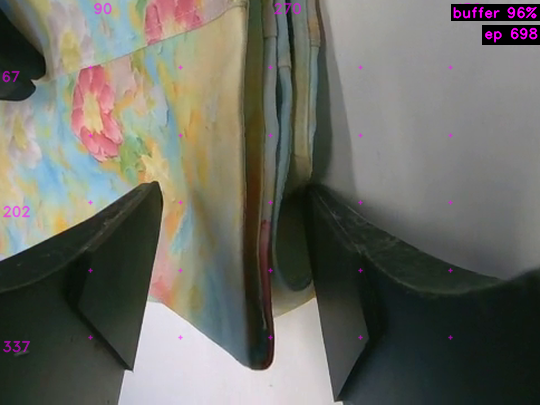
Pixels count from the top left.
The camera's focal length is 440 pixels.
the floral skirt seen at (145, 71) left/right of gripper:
left
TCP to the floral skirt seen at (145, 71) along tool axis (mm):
47
